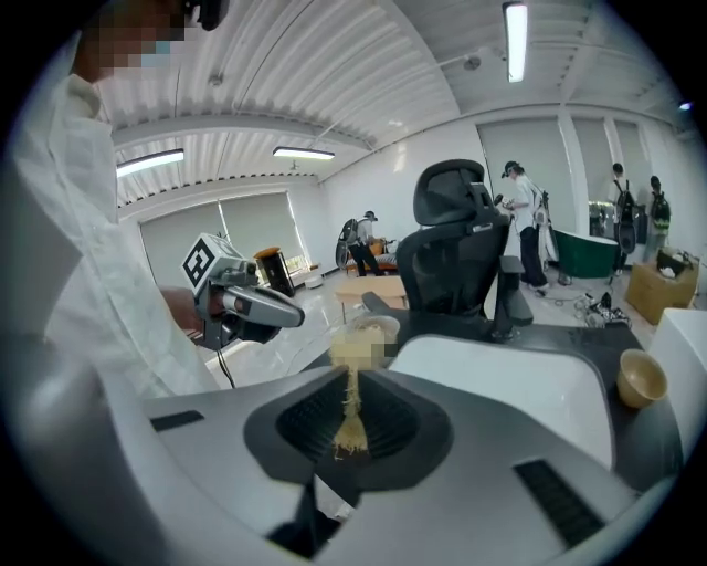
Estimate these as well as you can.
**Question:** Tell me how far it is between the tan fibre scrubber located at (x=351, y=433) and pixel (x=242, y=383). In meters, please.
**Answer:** 2.058 meters.

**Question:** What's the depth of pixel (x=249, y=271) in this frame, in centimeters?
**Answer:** 23.3 centimeters.

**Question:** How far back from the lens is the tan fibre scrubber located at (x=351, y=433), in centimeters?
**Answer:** 9.8 centimeters.

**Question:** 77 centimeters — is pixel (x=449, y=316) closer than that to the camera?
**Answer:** Yes.

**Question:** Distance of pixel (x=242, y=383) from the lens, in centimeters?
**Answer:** 144.1 centimeters.

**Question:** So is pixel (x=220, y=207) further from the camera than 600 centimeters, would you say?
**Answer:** No.

